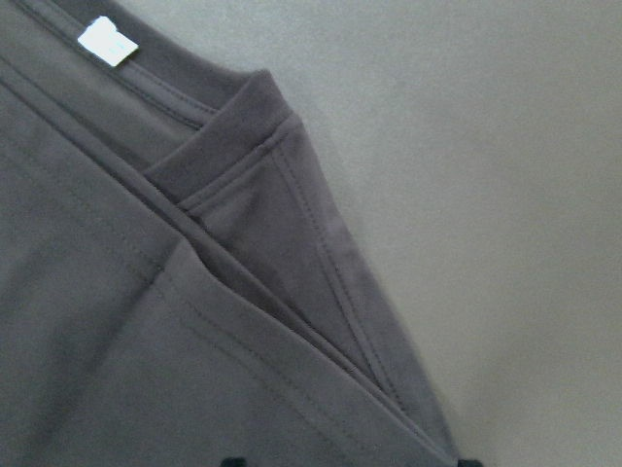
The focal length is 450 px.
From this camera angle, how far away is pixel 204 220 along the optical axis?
0.514 ft

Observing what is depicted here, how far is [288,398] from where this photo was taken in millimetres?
152

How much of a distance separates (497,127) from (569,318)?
0.068 metres

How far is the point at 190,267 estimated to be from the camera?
0.512 feet

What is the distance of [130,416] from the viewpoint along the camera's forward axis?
157mm

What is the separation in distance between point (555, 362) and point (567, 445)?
0.027 m

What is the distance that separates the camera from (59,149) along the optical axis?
0.162 metres

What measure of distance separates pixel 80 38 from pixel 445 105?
13.3 centimetres

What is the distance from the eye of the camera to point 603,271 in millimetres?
149

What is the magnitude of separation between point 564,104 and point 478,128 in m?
0.029

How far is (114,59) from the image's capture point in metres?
0.161

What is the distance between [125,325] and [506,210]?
5.39 inches

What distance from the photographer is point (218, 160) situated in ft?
0.513

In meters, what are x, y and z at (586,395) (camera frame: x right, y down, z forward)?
(0.090, 0.054, 0.148)

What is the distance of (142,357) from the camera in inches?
6.17

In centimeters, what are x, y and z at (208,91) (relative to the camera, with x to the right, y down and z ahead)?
(-3.6, -4.9, 15.8)

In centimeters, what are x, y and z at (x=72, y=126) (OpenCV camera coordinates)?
(-8.6, -3.8, 16.1)
